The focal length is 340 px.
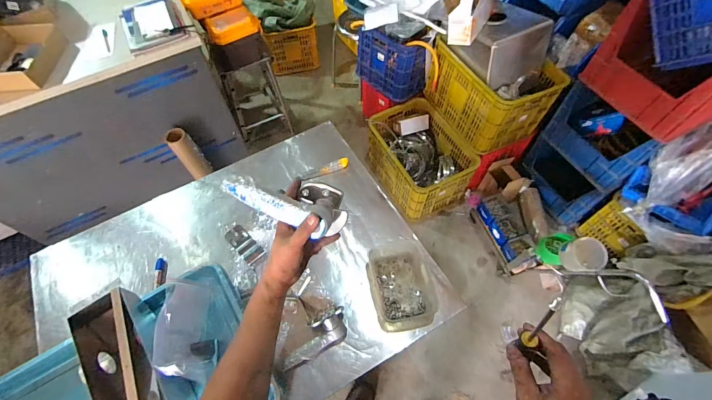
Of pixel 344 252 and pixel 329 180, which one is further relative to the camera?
pixel 329 180

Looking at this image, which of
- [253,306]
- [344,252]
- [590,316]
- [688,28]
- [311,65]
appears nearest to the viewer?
[253,306]

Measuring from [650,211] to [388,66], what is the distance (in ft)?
4.136

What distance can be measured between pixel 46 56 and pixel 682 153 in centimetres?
229.2

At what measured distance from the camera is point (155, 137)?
148.7 centimetres

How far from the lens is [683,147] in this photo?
1.219 metres

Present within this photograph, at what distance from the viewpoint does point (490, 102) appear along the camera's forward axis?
4.716 feet

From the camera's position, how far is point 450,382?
1431 mm

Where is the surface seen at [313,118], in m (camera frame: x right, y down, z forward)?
(-0.274, -0.516, 2.159)

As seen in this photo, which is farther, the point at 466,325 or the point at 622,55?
the point at 466,325

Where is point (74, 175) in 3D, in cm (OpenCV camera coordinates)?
(-128.1, -10.9, 150.0)

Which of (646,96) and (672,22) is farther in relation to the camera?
(646,96)

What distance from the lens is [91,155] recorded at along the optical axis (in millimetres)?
1467

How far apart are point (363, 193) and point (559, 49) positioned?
43.84 inches

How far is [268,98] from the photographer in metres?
2.155

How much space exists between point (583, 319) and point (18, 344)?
2.490m

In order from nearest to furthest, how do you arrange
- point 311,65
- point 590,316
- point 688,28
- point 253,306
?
1. point 253,306
2. point 688,28
3. point 590,316
4. point 311,65

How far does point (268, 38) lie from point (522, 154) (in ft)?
5.466

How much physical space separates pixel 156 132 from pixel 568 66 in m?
1.790

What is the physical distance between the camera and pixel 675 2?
41.03 inches

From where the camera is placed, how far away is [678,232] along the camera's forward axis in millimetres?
1304

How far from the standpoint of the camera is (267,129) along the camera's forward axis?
2003mm

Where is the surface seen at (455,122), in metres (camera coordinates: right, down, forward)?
(0.489, -0.381, 1.696)
